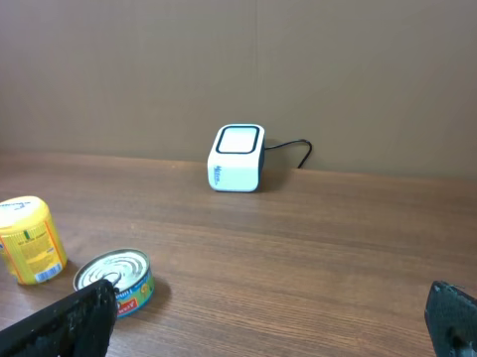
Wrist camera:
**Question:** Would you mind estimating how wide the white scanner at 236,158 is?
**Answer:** Around 94 mm across.

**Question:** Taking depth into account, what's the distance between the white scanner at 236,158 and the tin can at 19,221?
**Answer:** Somewhere around 306 mm.

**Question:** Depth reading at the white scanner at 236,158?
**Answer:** I'd estimate 548 mm.

